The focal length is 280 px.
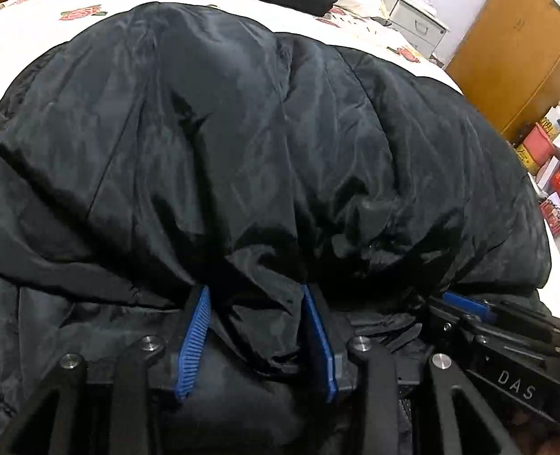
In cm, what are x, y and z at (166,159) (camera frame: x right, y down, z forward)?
(-4.2, -2.5, 9.4)

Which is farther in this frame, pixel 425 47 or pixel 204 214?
pixel 425 47

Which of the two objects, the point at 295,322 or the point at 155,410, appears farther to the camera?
the point at 295,322

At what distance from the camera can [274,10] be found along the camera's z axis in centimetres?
48.5

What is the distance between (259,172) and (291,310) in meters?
0.054

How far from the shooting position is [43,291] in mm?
78

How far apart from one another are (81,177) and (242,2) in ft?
2.012

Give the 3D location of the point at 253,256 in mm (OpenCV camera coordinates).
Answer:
(-9, 10, 99)

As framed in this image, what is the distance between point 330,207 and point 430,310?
87 millimetres

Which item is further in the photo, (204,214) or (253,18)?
(253,18)

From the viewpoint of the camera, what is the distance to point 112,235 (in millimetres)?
85

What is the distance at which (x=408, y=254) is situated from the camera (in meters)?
0.119

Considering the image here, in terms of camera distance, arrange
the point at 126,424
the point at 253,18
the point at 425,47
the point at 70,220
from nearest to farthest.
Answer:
the point at 126,424
the point at 70,220
the point at 253,18
the point at 425,47

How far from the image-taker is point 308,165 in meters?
0.107

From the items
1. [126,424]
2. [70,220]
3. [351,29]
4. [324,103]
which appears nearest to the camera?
[126,424]

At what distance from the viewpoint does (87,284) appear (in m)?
0.088

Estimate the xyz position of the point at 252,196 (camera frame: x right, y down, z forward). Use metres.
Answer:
(-0.010, -0.011, 0.098)

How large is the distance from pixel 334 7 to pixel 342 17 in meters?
0.132

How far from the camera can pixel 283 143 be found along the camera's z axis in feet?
0.341

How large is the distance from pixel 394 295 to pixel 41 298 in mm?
169

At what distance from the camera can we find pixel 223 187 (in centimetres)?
9.6

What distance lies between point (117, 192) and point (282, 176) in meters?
0.060

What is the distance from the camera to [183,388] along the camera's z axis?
62mm
